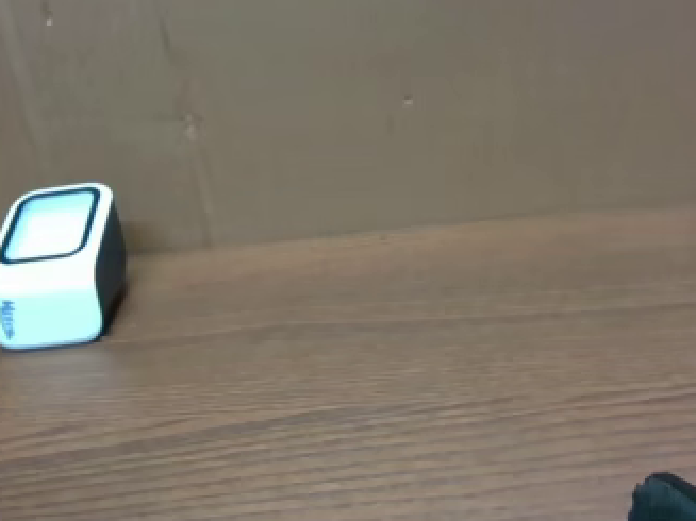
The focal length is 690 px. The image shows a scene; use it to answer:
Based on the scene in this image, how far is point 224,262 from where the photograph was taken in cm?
61.5

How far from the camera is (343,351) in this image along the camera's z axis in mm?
464

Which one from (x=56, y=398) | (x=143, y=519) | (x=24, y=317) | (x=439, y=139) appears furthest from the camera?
(x=439, y=139)

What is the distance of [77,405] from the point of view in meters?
0.443

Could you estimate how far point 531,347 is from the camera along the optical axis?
446 mm

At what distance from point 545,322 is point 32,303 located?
0.363m

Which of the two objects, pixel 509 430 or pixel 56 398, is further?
pixel 56 398

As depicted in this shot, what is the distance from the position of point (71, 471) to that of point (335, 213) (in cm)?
33.2

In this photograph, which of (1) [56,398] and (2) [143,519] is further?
(1) [56,398]

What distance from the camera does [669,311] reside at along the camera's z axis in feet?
1.523

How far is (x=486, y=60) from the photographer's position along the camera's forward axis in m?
0.572

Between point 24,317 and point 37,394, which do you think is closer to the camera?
point 37,394

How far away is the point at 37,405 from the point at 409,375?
0.246m

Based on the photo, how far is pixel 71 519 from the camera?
35.0 cm

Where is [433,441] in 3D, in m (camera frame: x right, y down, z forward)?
(0.045, 0.098, 0.377)

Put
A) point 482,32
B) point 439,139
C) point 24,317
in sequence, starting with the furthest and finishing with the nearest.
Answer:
point 439,139
point 482,32
point 24,317

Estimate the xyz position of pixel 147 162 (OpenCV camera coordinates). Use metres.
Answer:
(-0.183, -0.089, 0.618)

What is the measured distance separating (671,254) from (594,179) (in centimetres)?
10.5

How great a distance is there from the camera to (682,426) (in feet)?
1.209

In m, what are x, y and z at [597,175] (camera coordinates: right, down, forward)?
(0.214, -0.074, 0.611)

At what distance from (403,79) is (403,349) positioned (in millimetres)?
243

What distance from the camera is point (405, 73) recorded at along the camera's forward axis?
57.7 cm

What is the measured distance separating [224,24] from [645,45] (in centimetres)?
34.1
